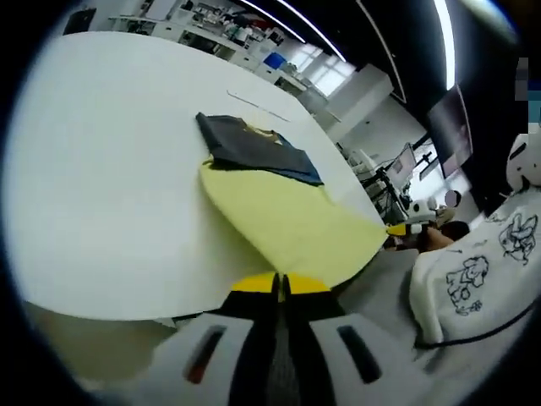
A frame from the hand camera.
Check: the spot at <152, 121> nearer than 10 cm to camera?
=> no
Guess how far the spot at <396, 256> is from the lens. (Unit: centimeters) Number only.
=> 32.8
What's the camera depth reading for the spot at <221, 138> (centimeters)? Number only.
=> 30.3
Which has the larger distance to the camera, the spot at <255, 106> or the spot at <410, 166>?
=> spot at <410, 166>
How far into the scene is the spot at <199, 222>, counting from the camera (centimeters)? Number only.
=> 21.1
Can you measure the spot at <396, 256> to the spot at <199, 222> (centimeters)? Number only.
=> 40.3
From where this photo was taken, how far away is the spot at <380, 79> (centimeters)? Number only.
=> 329.2
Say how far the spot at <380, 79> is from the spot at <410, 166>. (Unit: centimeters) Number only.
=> 409.6
